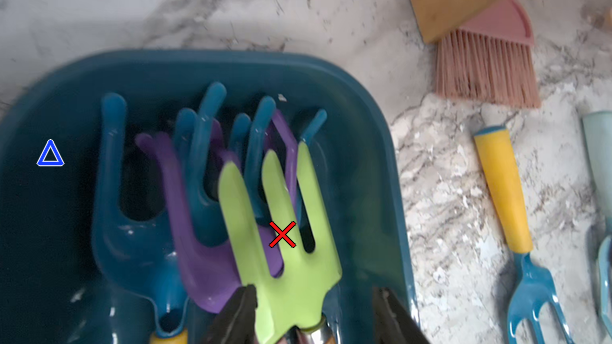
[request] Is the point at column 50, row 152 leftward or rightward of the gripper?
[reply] Left
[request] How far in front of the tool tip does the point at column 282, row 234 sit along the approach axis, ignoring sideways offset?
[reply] Around 5.4 cm
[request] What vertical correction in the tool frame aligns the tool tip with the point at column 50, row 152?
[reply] Up by 3.6 cm
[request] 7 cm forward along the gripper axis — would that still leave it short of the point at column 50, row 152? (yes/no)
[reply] No
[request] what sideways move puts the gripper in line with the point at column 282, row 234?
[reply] Left by 1.7 cm
